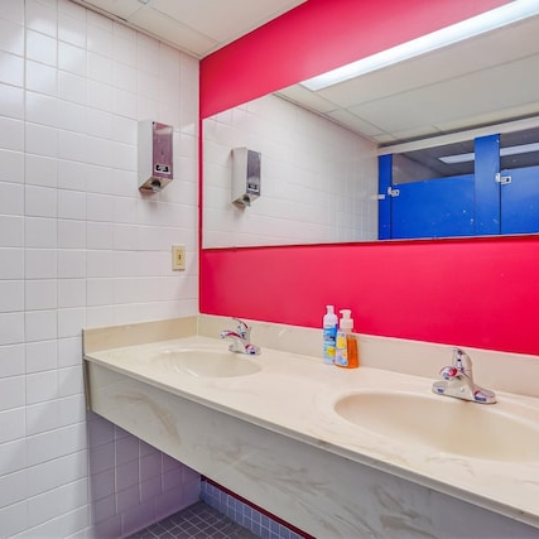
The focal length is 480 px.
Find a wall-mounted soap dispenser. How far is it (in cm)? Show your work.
Position in the image: (154, 155)
Opposite edges: (154, 121), (154, 192)
Size in the image = 192 − 121 = 71 px
Actual size ≈ 23.3 cm
Depth = focal length × actual size / size in the image = 480 × 23.3 / 71 = 157.5 cm
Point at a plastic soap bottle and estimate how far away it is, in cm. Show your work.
Position in the image: (330, 335)
Opposite edges: (328, 364), (330, 306)
Size in the image = √((330 − 328)² + (364 − 306)²) = 58 px
Actual size ≈ 16.3 cm
Depth = focal length × actual size / size in the image = 480 × 16.3 / 58 = 134.9 cm
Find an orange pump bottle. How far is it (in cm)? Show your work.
Position in the image: (346, 342)
Opposite edges: (345, 309), (347, 367)
Size in the image = √((347 − 345)² + (367 − 309)²) = 58 px
Actual size ≈ 15.8 cm
Depth = focal length × actual size / size in the image = 480 × 15.8 / 58 = 130.8 cm
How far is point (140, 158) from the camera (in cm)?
159.9
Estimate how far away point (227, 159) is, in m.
1.74
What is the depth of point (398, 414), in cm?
112.0
